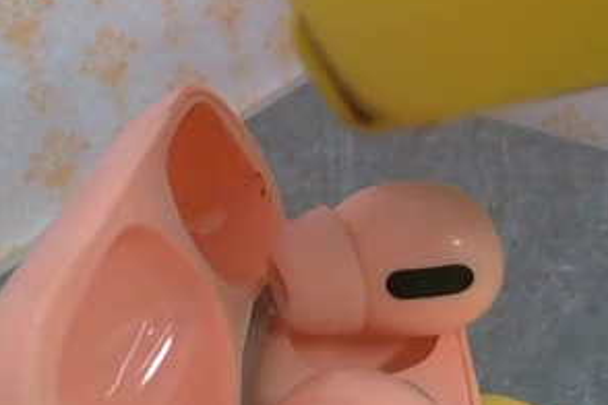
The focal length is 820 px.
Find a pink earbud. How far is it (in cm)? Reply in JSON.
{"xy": [404, 261], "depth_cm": 7.6}
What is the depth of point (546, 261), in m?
0.571
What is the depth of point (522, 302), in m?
0.533
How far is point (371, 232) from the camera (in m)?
0.077
